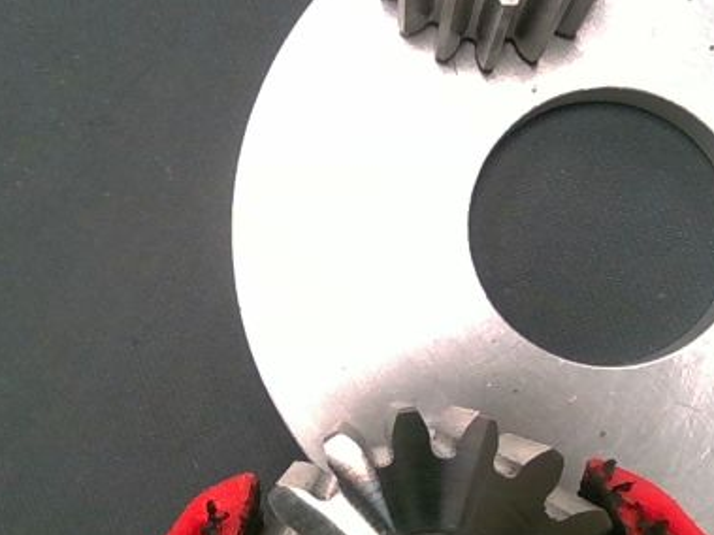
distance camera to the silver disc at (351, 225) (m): 0.134
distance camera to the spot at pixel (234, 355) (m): 0.138
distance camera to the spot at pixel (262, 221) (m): 0.134
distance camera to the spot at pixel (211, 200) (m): 0.142
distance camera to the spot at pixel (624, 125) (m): 0.140
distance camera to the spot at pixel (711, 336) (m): 0.130
